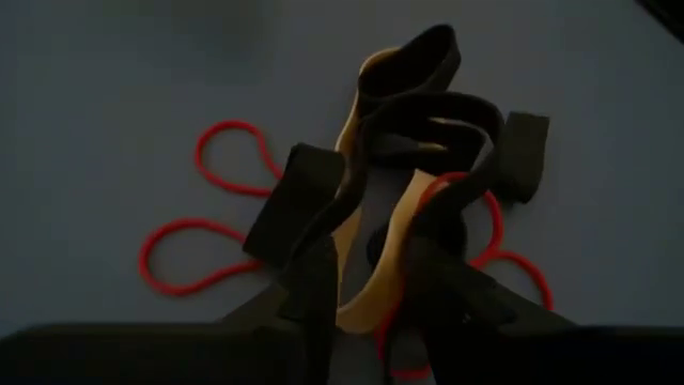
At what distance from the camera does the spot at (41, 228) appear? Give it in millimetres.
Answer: approximately 136 millimetres
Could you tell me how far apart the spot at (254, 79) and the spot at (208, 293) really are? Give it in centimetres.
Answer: approximately 11.9 centimetres
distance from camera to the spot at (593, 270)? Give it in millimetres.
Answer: approximately 149 millimetres
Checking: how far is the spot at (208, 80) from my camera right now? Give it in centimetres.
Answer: approximately 18.8 centimetres
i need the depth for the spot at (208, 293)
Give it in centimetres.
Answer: approximately 12.9 centimetres
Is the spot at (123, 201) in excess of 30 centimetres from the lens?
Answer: no
